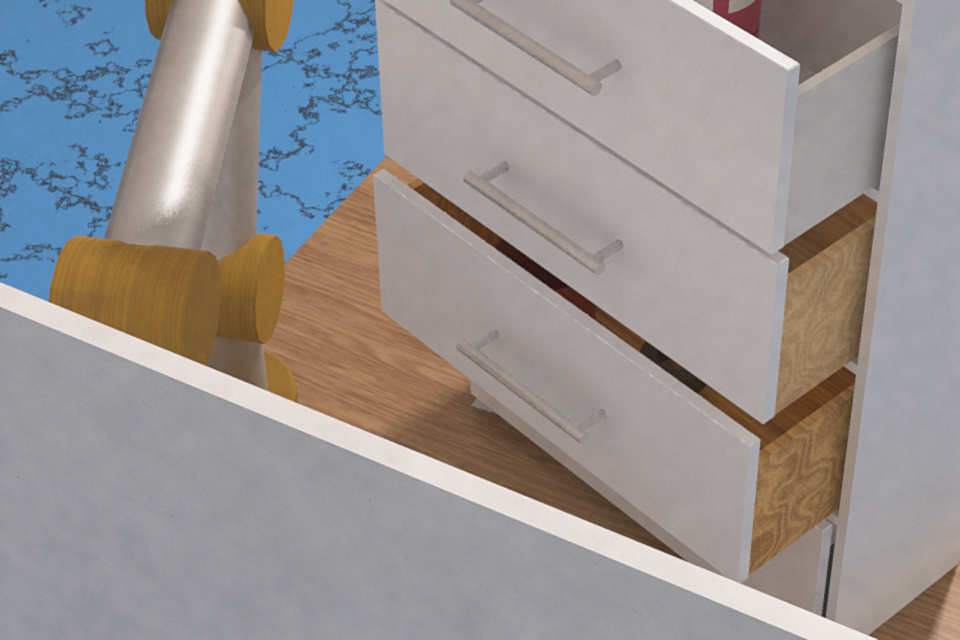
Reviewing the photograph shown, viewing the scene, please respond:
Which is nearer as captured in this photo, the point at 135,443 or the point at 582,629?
the point at 582,629

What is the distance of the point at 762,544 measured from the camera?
1.824 meters

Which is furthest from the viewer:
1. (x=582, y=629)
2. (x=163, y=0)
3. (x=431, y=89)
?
(x=163, y=0)

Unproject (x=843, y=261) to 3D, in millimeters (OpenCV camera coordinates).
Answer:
(260, -42, 1678)

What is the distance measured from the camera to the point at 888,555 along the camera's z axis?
6.433 ft

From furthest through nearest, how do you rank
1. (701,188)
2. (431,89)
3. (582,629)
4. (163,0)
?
(163,0), (431,89), (701,188), (582,629)

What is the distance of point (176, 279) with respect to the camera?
1.749m

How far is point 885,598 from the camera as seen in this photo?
200.4 cm

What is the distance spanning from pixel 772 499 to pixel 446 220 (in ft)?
1.157

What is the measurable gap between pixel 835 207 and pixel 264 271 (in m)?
0.625

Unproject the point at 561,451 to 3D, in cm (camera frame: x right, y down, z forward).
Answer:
(7.5, 12.0, 214.8)

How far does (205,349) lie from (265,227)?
1897mm

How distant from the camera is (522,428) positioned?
2183mm

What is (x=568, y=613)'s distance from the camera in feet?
4.952

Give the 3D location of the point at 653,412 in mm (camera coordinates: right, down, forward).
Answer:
(133, 71, 1799)

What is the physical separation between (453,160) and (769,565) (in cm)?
43.5

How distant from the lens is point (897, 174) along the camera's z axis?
1631 millimetres

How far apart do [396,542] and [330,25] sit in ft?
8.586

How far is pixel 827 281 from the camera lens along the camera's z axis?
5.501ft

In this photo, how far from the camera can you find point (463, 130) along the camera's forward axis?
6.040 feet

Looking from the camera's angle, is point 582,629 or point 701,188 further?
point 701,188

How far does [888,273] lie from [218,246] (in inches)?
25.20

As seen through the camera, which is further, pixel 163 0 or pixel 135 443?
pixel 163 0
